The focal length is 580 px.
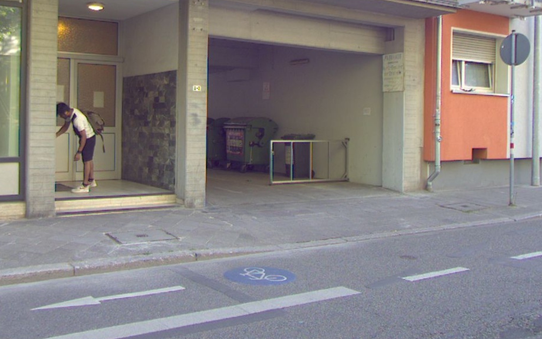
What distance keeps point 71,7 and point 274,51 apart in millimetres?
6895

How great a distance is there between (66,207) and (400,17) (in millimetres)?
7883

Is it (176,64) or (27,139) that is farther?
(176,64)

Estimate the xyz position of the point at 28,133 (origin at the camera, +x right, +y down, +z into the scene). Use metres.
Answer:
(-3.40, -0.47, 7.72)

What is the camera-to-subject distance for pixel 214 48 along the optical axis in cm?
1560

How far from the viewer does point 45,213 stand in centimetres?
799

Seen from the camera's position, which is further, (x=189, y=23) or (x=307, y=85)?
(x=307, y=85)

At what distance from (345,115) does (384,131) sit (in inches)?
52.8

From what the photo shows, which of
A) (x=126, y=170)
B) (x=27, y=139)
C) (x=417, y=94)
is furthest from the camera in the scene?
(x=417, y=94)

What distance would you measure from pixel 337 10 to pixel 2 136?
6.58 m

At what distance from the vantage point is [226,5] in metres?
10.3

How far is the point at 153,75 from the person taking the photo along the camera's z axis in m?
10.00

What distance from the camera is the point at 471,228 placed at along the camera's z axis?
9.19 metres

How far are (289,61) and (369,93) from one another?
9.50 feet

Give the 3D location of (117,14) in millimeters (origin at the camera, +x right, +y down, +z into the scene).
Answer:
(-3035, -2935, 10972)

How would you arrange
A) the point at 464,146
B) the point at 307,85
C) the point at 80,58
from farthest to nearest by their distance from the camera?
the point at 307,85
the point at 464,146
the point at 80,58

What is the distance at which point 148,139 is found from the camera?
10166 millimetres

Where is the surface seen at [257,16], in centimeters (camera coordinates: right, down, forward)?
(-25, -276, 1072)

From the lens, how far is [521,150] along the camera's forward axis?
15189 mm

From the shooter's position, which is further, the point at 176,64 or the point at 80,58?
the point at 80,58

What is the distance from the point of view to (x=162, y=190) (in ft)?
31.2

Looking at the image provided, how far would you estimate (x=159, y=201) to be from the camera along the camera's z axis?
9.43 m

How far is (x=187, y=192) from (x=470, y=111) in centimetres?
743
